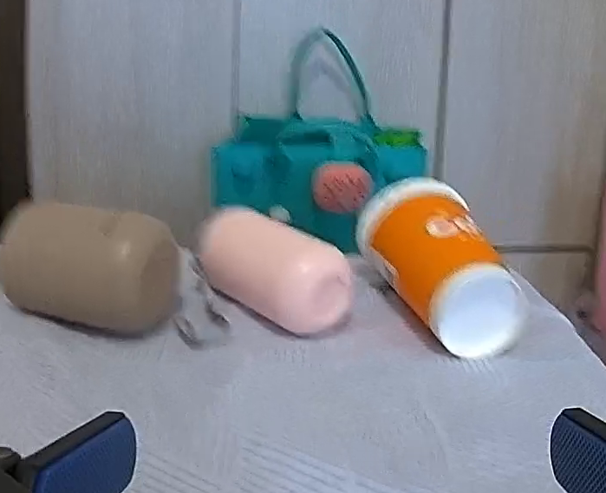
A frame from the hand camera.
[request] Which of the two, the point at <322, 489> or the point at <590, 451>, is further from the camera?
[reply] The point at <322, 489> is the farther one.
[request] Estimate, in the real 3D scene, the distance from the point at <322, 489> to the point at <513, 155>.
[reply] That's roughly 38.6 inches.
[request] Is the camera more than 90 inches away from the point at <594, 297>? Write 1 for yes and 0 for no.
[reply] 0
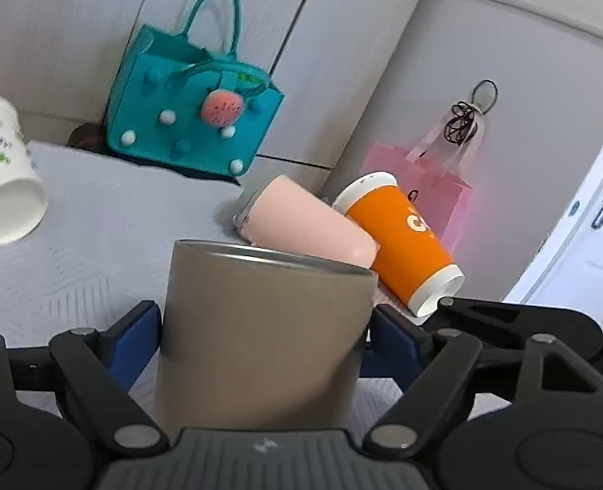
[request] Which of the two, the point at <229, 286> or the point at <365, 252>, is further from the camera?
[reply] The point at <365, 252> is the farther one.
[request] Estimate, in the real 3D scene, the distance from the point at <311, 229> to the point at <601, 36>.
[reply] That's roughly 32.7 inches.
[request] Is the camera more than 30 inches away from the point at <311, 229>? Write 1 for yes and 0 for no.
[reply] 0
